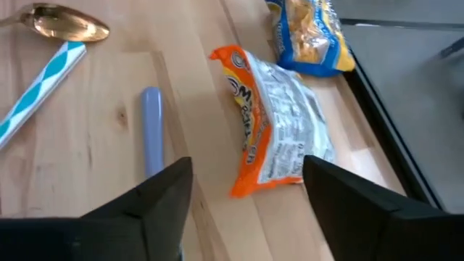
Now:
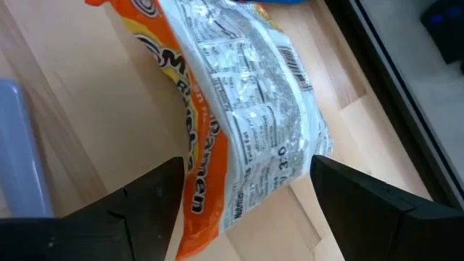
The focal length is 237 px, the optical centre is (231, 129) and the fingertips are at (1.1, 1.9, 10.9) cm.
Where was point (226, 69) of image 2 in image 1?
[275, 95]
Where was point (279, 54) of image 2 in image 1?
[306, 98]
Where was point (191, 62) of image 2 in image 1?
[258, 87]
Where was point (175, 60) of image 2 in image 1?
[245, 92]
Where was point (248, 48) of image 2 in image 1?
[288, 89]
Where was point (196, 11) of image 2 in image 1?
[263, 68]
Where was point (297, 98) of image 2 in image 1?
[314, 121]
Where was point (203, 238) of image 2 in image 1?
[249, 181]
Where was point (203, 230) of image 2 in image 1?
[250, 175]
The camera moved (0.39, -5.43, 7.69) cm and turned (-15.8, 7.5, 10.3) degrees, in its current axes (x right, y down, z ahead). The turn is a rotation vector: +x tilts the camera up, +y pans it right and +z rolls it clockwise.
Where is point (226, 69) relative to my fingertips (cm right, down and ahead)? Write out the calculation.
In image 1: (275, 95)
Lens distortion: small
Corrected for the turn = (275, 95) rotated by (15.8, -7.5, -10.3) degrees = (232, 20)
Disparity in y = 20 − 69 = -49 px
Pixels from centre = 20 − 129 = -109 px
Depth = (focal length × move down − pixels from centre × move ahead) / disparity = (237 × (-5.43) − (-109) × 7.69) / (-49) = (-1286.91 − (-838.21)) / (-49) = -448.7 / (-49) = 9.2 cm
Right of the camera = (x − centre x) × depth / focal length = (226 − 231) × 9.2 / 237 = -0.2 cm
Down from the camera = (y − centre y) × depth / focal length = (69 − 129) × 9.2 / 237 = -2.3 cm
From the fingertips = (right, down, depth) − fingertips = (-0.2, -2.3, 9.2) − (1.1, 1.9, 10.9) = (-1.3, -4.2, -1.7) cm
Between the fingers? no
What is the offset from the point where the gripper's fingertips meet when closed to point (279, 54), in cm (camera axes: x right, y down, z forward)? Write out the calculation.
In image 1: (306, 98)
Lens distortion: small
Corrected for the turn = (306, 98) rotated by (15.8, -7.5, -10.3) degrees = (265, 18)
Disparity in y = 18 − 54 = -36 px
Pixels from centre = 18 − 129 = -111 px
Depth = (focal length × move down − pixels from centre × move ahead) / disparity = (237 × (-5.43) − (-111) × 7.69) / (-36) = (-1286.91 − (-853.59)) / (-36) = -433.32 / (-36) = 12.0 cm
Right of the camera = (x − centre x) × depth / focal length = (279 − 231) × 12.0 / 237 = 2.4 cm
Down from the camera = (y − centre y) × depth / focal length = (54 − 129) × 12.0 / 237 = -3.8 cm
From the fingertips = (right, down, depth) − fingertips = (2.4, -3.8, 12.0) − (1.1, 1.9, 10.9) = (1.3, -5.7, 1.1) cm
Between the fingers? no
